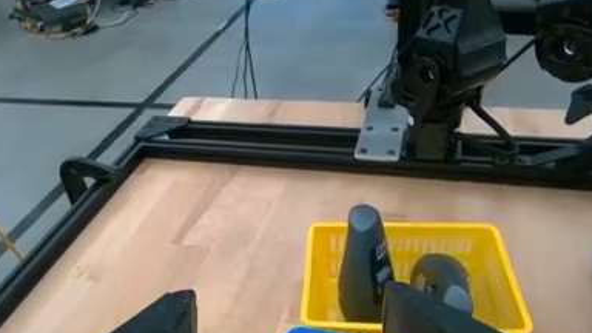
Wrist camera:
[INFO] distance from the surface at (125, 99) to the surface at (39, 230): 1.177 meters
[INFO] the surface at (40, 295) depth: 0.453 meters
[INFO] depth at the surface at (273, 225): 0.525 meters
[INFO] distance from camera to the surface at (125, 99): 2.852 meters
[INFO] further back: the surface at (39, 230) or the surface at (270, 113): the surface at (39, 230)
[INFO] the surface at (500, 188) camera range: 0.553 meters
